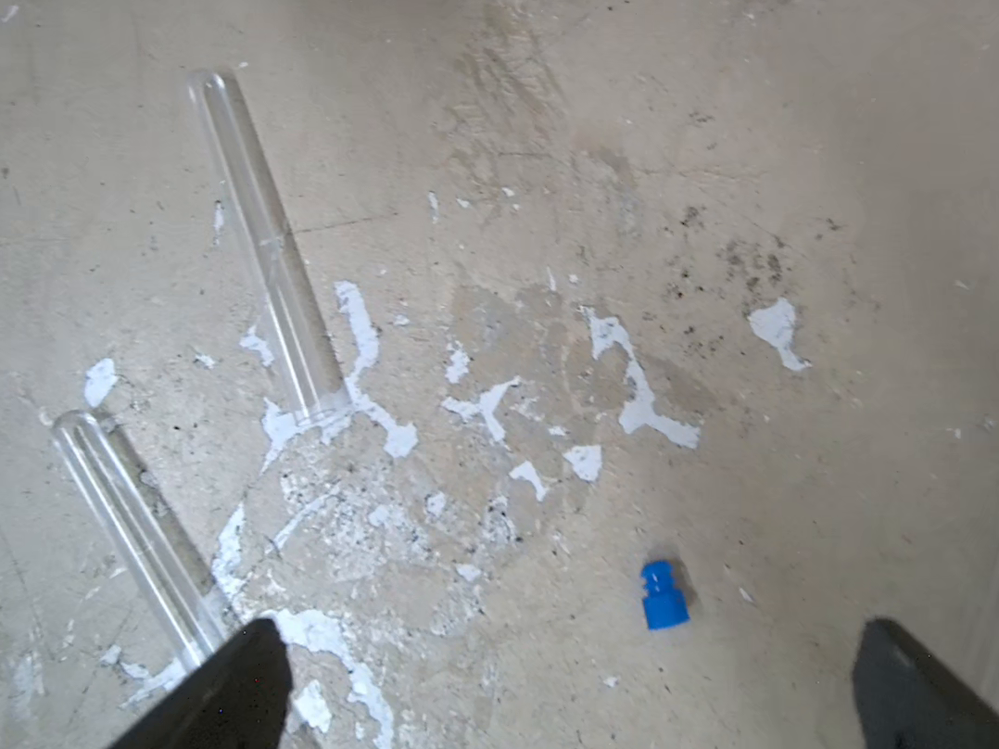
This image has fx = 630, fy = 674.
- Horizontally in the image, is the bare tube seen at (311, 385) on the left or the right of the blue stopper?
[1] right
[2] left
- 2
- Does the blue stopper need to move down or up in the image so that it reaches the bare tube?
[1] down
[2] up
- 2
